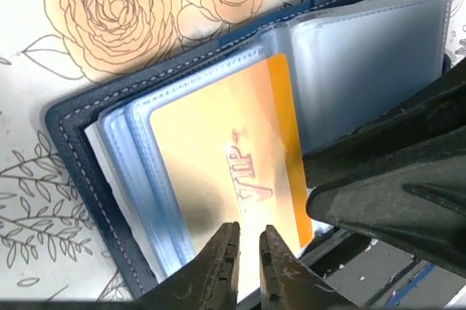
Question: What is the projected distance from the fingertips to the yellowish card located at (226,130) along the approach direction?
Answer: approximately 2.3 centimetres

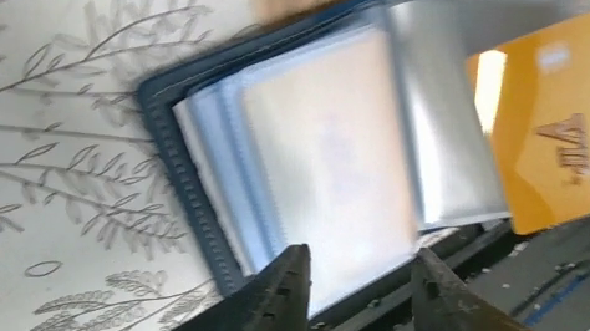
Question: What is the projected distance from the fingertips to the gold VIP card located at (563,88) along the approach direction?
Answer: approximately 5.2 centimetres

